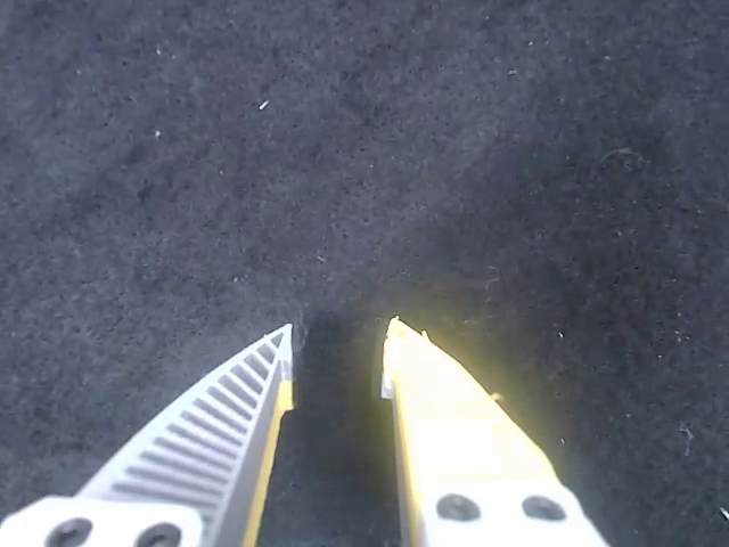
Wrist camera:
From the viewpoint of this photo, the spot at pixel 386,156 is 129 millimetres away.
The spot at pixel 381,147 is at a depth of 129 millimetres.
As the crow flies, the spot at pixel 381,147 to the spot at pixel 154,251 is 62 millimetres.
The depth at the spot at pixel 264,163 is 128 millimetres.
The distance between the lens and the spot at pixel 162,449 is 86 millimetres.
The spot at pixel 71,199 lies at roughly 127 millimetres from the camera.
